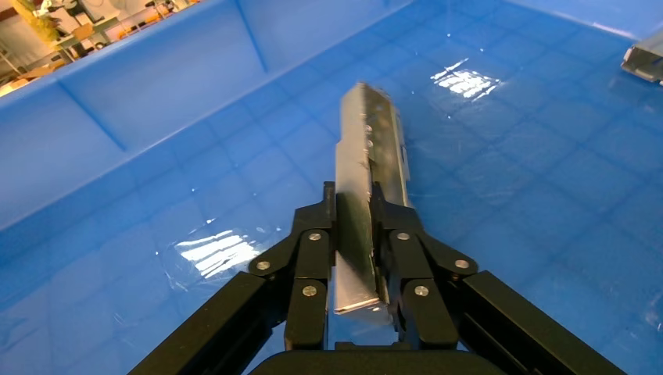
What's the z-distance of the spot at pixel <56, 276> from the camera (inches)? Return JSON. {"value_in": 8.1}
What's the z-distance of the spot at pixel <8, 190> from the camera (inches)? Return JSON. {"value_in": 8.9}
What's the z-distance of the spot at pixel <441, 36> from the camera (inches)? Return JSON. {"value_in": 10.3}
What's the z-distance of the spot at pixel <302, 55> from the camera (inches)? Return JSON. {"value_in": 11.0}
What's the z-distance of the spot at pixel <274, 214> from the camera (inches)? Return JSON. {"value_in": 7.8}
What's the z-distance of the spot at pixel <132, 100> from the camera (inches)? Return JSON. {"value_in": 9.2}
